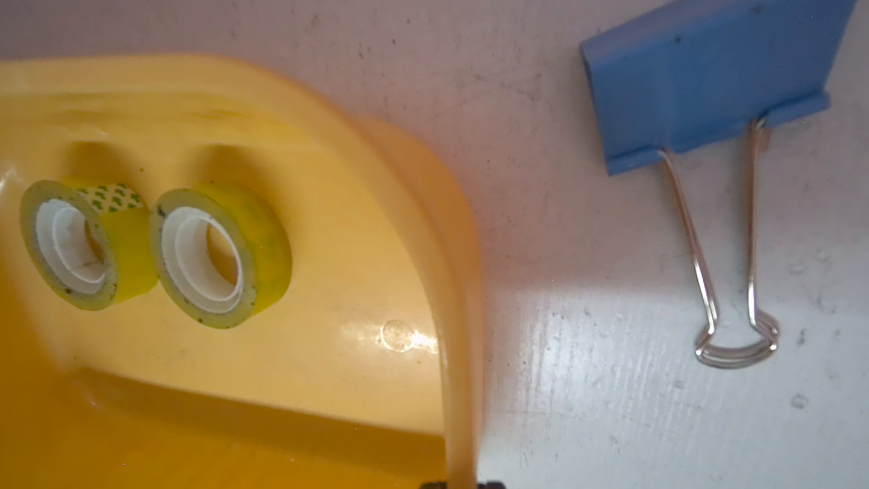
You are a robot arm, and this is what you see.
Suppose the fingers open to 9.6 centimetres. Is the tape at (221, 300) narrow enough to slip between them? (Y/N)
Y
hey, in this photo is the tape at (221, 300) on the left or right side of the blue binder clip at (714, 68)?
Left
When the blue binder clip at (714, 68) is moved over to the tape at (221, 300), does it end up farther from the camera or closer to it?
Farther
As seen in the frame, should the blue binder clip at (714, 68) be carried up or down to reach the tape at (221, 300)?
Down
